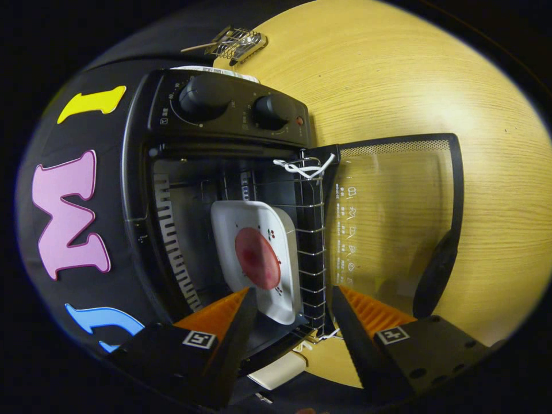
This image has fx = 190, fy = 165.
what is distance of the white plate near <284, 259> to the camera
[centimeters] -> about 17.0 centimeters
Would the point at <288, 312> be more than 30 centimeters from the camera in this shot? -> no
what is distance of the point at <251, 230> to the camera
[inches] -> about 7.8 inches
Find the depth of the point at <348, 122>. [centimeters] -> about 18.0 centimeters
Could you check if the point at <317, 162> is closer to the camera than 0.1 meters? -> no
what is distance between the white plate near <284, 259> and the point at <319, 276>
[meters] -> about 0.054 meters
